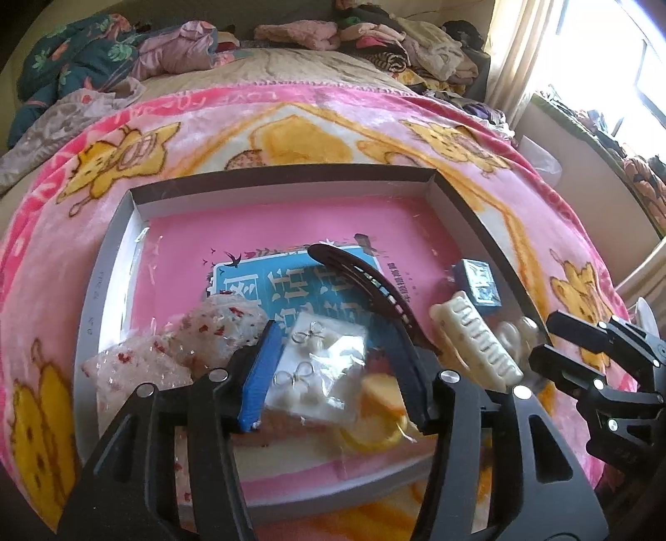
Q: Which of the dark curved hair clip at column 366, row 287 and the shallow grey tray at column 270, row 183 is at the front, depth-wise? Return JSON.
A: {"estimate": "dark curved hair clip"}
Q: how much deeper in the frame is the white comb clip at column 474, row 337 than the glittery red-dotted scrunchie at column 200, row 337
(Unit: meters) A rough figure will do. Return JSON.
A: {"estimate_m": 0.04}
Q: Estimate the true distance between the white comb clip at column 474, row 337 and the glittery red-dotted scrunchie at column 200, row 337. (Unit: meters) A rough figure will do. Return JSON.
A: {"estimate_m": 0.14}
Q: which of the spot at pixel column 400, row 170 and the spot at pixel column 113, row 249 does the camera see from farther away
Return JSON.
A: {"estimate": "spot at pixel column 400, row 170"}
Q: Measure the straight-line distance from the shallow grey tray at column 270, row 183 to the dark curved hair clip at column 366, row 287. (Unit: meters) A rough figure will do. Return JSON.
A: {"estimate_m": 0.12}
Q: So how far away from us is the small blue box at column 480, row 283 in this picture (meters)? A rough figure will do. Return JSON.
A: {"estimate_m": 0.17}
